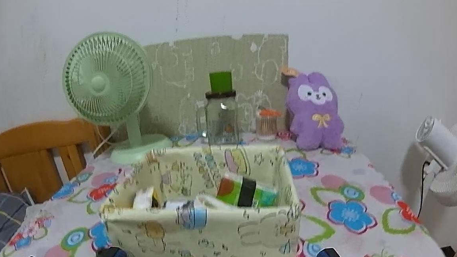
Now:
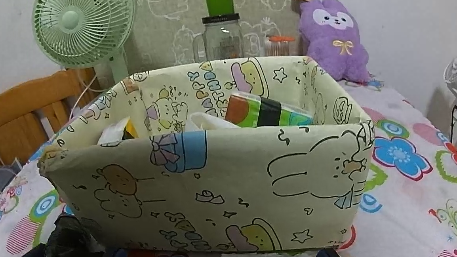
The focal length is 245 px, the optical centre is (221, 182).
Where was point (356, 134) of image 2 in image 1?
[286, 213]
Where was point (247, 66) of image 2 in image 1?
[236, 152]
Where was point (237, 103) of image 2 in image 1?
[226, 183]
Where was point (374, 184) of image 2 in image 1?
[322, 237]
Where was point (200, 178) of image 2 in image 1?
[201, 232]
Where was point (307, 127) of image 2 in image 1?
[259, 209]
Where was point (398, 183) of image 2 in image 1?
[343, 236]
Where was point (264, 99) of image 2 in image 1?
[245, 180]
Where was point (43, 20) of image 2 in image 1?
[73, 78]
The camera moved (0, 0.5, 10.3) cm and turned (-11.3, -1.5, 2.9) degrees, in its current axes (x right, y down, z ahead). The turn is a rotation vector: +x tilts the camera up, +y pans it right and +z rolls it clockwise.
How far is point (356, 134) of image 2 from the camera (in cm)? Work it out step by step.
In image 1: (286, 213)
Lens distortion: too large to triangulate
Depth ≈ 9.7 cm
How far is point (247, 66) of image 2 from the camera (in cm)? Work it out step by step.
In image 1: (236, 152)
Lens distortion: too large to triangulate
Depth ≈ 21.7 cm
